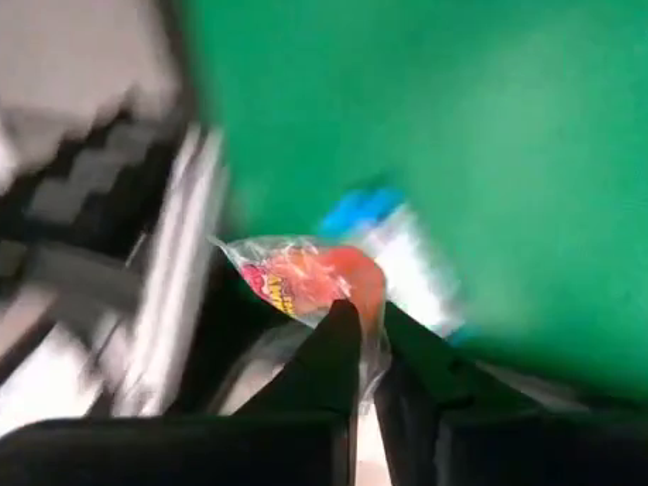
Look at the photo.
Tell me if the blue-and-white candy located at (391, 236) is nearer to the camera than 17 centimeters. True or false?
false
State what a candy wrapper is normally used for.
It keeps a candy clean and fresh until someone eats it.
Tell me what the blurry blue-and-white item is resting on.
It is on the green surface.
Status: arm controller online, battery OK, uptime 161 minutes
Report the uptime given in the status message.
161 minutes
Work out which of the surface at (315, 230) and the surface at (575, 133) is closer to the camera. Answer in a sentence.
Comparing the surface at (315, 230) with the surface at (575, 133), the nearer to the camera is the surface at (575, 133).
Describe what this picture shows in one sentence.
A dark gripper holds a reddish-orange candy in a clear wrapper, with a blurry blue-and-white item on a green surface behind it and metallic and black objects to the left.
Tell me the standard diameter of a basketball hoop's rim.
A standard basketball rim is 18 inches, or about 46 cm, across.
